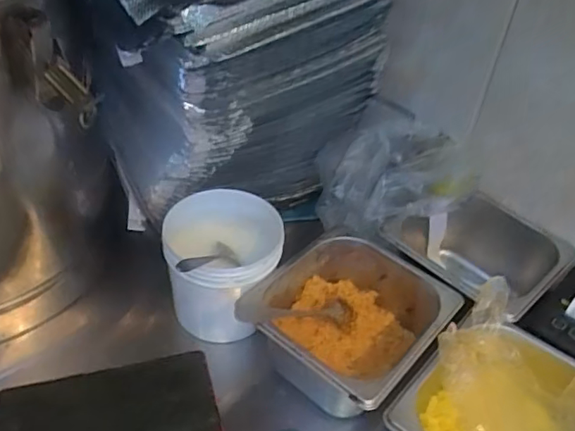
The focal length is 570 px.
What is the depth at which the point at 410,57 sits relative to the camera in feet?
2.340

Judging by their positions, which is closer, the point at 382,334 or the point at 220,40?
the point at 220,40

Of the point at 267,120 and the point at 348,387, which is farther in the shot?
the point at 267,120

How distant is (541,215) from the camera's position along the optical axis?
0.662 m

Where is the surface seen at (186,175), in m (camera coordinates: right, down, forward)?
(-0.110, -0.044, 0.618)

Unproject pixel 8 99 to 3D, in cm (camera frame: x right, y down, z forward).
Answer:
(-29.3, -12.2, 59.5)

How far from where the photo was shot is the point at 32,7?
0.434 m

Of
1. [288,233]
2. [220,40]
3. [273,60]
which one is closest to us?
[220,40]

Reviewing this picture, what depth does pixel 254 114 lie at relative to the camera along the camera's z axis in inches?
24.17

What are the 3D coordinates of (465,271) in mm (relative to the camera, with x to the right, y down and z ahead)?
(235, 74, 750)

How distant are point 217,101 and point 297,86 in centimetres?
10.2

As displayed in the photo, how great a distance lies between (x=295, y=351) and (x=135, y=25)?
12.86 inches

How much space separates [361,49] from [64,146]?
0.364m

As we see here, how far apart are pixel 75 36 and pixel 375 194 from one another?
38.1 cm

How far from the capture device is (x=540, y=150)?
2.145 feet

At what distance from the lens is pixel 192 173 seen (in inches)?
24.43

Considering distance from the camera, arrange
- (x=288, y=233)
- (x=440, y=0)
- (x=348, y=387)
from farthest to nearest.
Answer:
(x=288, y=233)
(x=440, y=0)
(x=348, y=387)

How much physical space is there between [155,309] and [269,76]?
345 millimetres

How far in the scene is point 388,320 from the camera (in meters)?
0.628

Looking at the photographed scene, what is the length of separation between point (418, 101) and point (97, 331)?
0.505m

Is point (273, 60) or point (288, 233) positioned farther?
point (288, 233)

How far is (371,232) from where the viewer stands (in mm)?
661

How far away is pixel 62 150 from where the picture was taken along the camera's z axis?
64.3 centimetres
